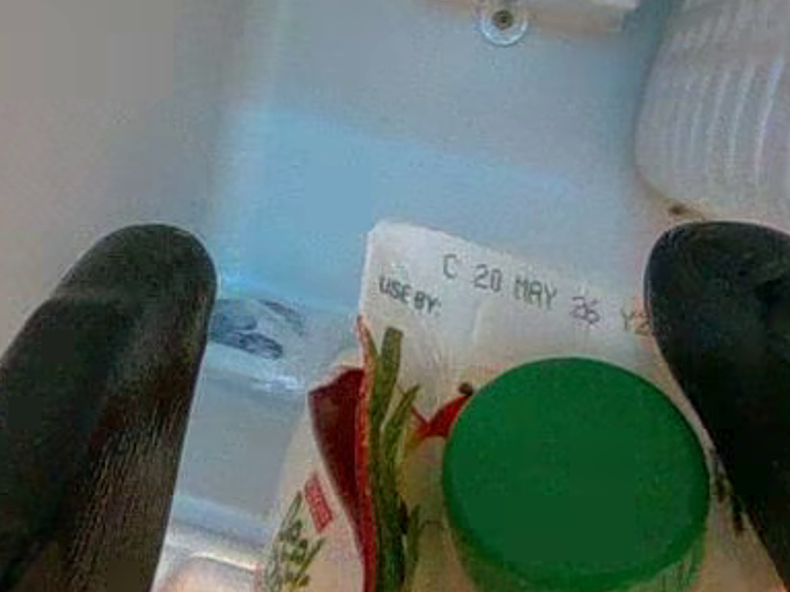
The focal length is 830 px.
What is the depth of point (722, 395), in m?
0.085
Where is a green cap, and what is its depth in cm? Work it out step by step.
Pixel: (574, 467)
Endpoints: (446, 502), (708, 502)
Span in the image = 708 − 446 = 262 px
True span ≈ 2.5 cm
Depth = focal length × true span / span in the image = 830 × 2.5 / 262 = 7.9 cm
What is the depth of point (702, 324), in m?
0.089
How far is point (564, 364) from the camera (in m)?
0.092
